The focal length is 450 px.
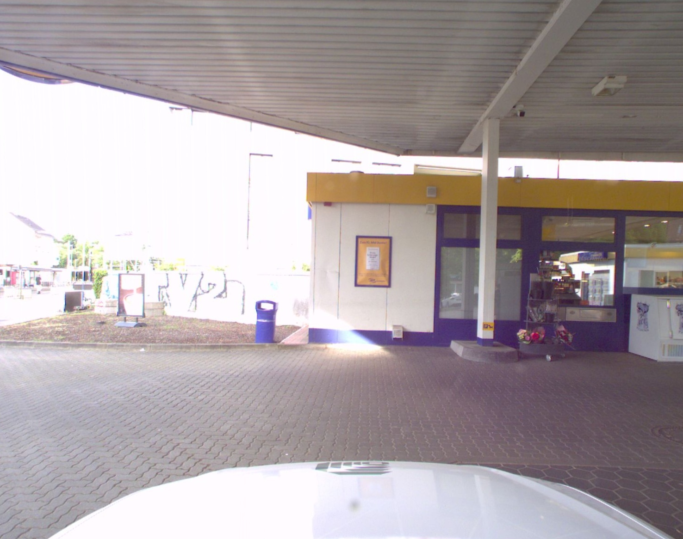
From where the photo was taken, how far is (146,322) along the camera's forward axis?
14564mm

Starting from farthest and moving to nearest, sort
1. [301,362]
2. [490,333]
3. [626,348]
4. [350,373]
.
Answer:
[626,348] > [490,333] > [301,362] > [350,373]

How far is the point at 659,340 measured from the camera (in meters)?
8.15

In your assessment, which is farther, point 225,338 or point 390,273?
point 225,338

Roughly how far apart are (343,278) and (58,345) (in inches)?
259

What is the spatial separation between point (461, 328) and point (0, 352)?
10.1m

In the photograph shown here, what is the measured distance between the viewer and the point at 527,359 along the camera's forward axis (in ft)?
26.2

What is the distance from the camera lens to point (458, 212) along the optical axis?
9.34 meters

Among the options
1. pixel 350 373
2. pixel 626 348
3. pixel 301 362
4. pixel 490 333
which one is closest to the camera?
pixel 350 373

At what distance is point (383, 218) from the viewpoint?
9399mm

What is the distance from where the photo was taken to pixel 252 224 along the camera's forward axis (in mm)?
40345

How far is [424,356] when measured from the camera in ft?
27.3

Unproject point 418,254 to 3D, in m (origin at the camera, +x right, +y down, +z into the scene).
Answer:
(1.60, -0.29, 9.34)

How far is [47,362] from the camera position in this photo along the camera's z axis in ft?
28.2

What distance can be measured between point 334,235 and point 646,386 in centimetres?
596

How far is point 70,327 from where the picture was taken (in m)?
12.8

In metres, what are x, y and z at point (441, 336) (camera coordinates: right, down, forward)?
(2.08, 1.39, 9.28)

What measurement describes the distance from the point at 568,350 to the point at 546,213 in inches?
110

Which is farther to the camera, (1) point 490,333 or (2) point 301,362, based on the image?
(1) point 490,333

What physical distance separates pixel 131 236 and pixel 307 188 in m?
12.2

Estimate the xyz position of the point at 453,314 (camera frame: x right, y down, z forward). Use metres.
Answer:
(2.36, 0.94, 9.36)

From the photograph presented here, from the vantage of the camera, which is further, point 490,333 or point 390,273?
point 390,273

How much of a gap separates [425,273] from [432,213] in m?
1.23
